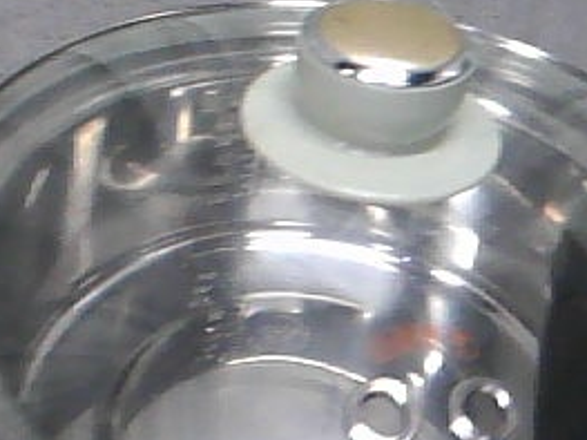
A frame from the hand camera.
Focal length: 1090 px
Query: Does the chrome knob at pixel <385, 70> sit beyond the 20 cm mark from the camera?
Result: Yes
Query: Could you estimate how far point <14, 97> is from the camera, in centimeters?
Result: Its depth is about 34.1 cm.
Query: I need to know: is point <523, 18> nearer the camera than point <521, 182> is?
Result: No
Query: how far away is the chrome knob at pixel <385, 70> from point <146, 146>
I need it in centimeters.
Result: The distance is about 13.7 cm.
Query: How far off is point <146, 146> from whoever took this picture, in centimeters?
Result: 37.9 cm.
